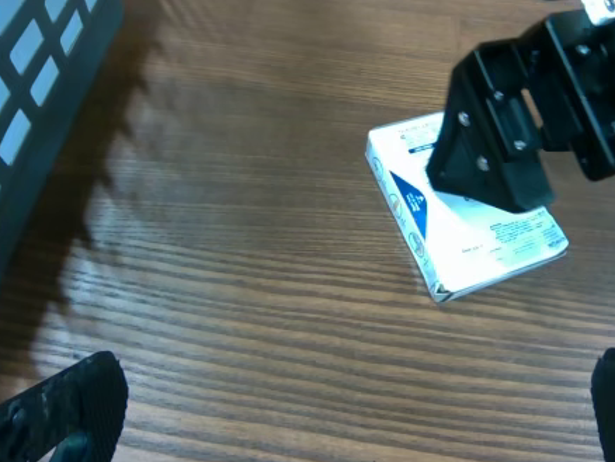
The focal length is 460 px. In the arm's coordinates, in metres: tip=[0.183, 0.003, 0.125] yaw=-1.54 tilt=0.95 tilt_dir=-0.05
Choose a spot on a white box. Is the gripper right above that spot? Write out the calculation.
White box: at (478, 243)
Going straight down, the gripper lands at: (329, 422)
Gap right in the picture ≈ 0.075 m
Gap up in the picture ≈ 0.088 m
Picture right, in the arm's axes = (cos(yaw), sin(yaw)) = (cos(-1.54), sin(-1.54)) = (0.031, -1.000)
Picture up, in the arm's axes = (-sin(yaw), cos(yaw)) = (1.000, 0.031)
Move = gap right · picture right + gap up · picture up = 0.075 · (0.031, -1.000) + 0.088 · (1.000, 0.031) = (0.090, -0.072) m
New position = tip + move = (0.183, 0.003) + (0.090, -0.072) = (0.273, -0.069) m
Distance to move = √(0.090² + (-0.072)²) = 0.115 m
Lined up (within 0.02 m)? 0.115 ≥ 0.02, so no
